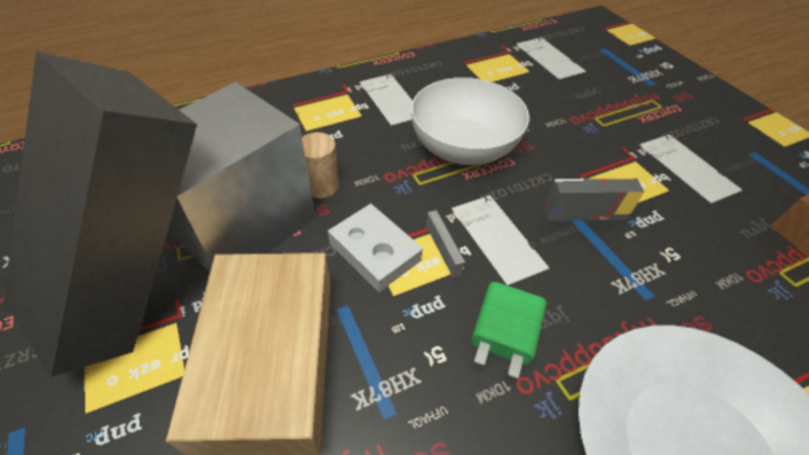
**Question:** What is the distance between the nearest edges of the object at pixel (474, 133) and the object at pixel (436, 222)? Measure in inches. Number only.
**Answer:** 2.2

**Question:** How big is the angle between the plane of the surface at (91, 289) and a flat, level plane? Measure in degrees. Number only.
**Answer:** 90

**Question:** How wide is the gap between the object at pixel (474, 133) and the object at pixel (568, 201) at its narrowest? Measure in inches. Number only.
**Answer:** 1.9

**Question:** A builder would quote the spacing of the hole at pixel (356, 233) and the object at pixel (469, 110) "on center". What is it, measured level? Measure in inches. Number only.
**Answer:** 6.2

